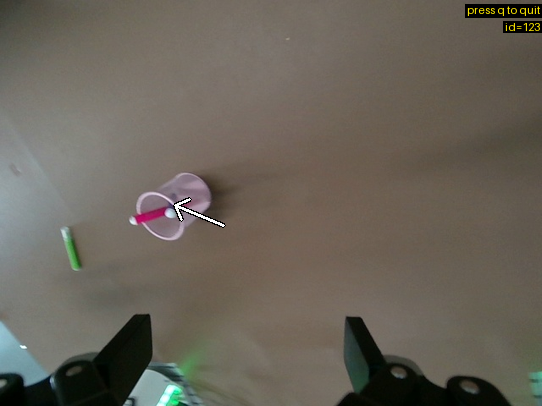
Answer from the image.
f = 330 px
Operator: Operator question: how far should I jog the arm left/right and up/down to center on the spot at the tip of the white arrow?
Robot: 14.2 cm to the left, 1.6 cm up
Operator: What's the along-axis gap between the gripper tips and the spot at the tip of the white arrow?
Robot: 36.7 cm
